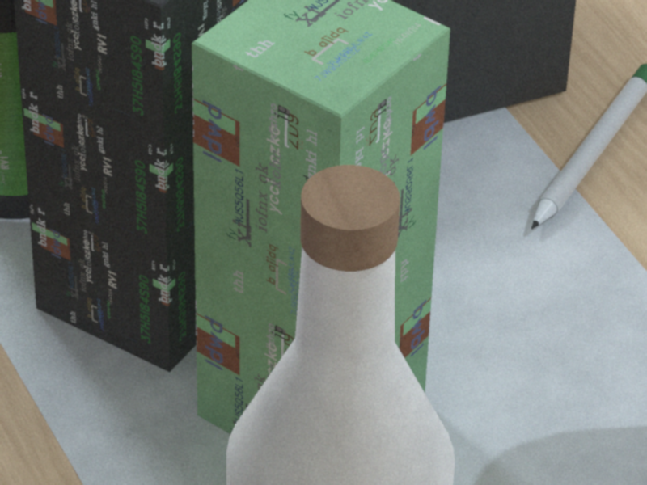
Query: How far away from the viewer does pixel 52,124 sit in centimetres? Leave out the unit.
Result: 111
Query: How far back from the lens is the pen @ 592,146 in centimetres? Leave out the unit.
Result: 127
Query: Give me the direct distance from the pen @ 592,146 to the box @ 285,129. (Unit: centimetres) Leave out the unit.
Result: 31
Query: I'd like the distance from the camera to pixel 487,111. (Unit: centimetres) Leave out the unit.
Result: 130
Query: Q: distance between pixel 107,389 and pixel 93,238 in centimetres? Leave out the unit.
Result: 7
